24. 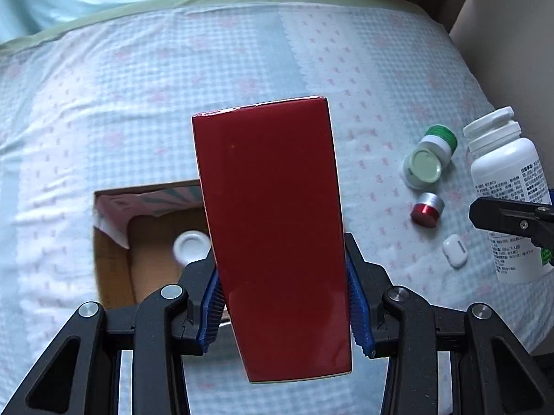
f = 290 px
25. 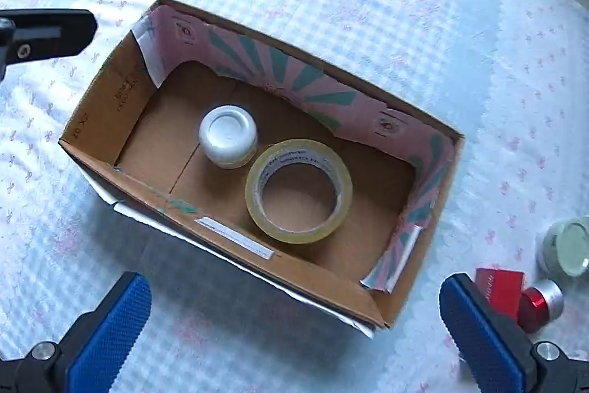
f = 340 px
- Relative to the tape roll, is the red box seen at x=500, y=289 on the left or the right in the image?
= right
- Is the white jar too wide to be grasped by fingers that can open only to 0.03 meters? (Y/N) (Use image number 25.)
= Y.
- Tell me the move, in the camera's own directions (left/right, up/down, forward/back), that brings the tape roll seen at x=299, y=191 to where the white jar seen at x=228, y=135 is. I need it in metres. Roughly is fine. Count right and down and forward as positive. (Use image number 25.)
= [-0.07, -0.05, -0.03]
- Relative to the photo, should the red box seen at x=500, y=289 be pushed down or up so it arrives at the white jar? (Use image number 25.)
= up
